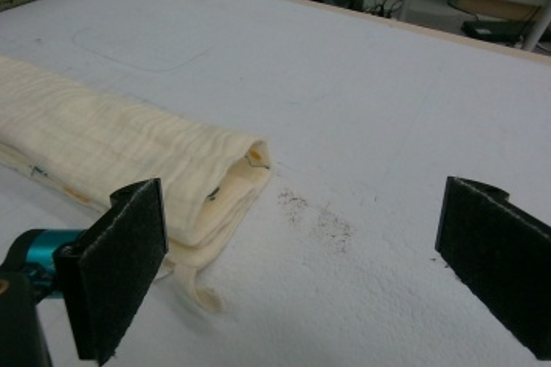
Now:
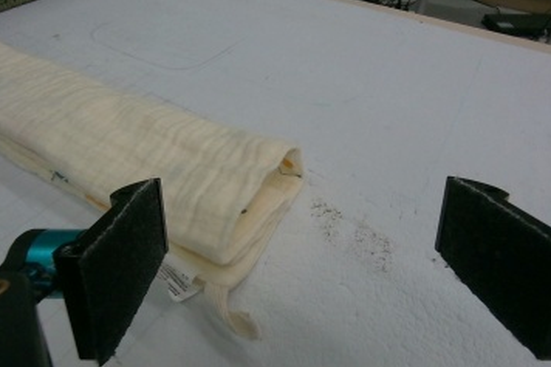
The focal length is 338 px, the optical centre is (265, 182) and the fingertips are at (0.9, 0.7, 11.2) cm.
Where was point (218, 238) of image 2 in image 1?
[185, 221]
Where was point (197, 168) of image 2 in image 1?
[169, 159]
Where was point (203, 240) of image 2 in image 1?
[172, 223]
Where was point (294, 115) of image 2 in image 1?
[266, 112]
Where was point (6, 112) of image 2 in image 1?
out of view
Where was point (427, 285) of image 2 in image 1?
[383, 264]
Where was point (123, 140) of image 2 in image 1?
[99, 135]
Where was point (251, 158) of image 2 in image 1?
[219, 149]
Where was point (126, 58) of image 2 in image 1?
[106, 61]
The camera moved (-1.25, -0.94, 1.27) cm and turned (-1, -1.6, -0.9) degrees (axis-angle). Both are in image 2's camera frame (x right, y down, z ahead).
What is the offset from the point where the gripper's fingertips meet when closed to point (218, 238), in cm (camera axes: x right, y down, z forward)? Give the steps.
In image 1: (185, 221)
Lens distortion: small
With the camera's turn undone = (185, 221) rotated by (1, 1.6, 0.9) degrees = (194, 214)
Shift in x = 194 - 218 = -24 px
Pixels from centre = 194 - 265 = -71 px
Depth = (focal length * move right - pixels from centre * move ahead) / shift = (338 * (-1.25) - (-71) * 1.27) / (-24) = (-422.5 - (-90.17)) / (-24) = -332.33 / (-24) = 13.8 cm
Right of the camera = (x - centre x) * depth / focal length = (218 - 265) * 13.8 / 338 = -1.9 cm
Down from the camera = (y - centre y) * depth / focal length = (238 - 182) * 13.8 / 338 = 2.3 cm
From the fingertips = (right, down, depth) - fingertips = (-1.9, 2.3, 13.8) - (0.9, 0.7, 11.2) = (-2.8, 1.6, 2.6) cm
Would the fingertips close on that exact spot? no
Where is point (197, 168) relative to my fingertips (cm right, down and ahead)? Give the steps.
In image 1: (169, 159)
Lens distortion: small
With the camera's turn undone = (169, 159) rotated by (1, 1.6, 0.9) degrees = (179, 152)
Shift in x = 179 - 197 = -18 px
Pixels from centre = 179 - 265 = -86 px
Depth = (focal length * move right - pixels from centre * move ahead) / shift = (338 * (-1.25) - (-86) * 1.27) / (-18) = (-422.5 - (-109.22)) / (-18) = -313.28 / (-18) = 17.4 cm
Right of the camera = (x - centre x) * depth / focal length = (197 - 265) * 17.4 / 338 = -3.5 cm
Down from the camera = (y - centre y) * depth / focal length = (168 - 182) * 17.4 / 338 = -0.7 cm
From the fingertips = (right, down, depth) - fingertips = (-3.5, -0.7, 17.4) - (0.9, 0.7, 11.2) = (-4.4, -1.4, 6.2) cm
Would the fingertips close on that exact spot? no
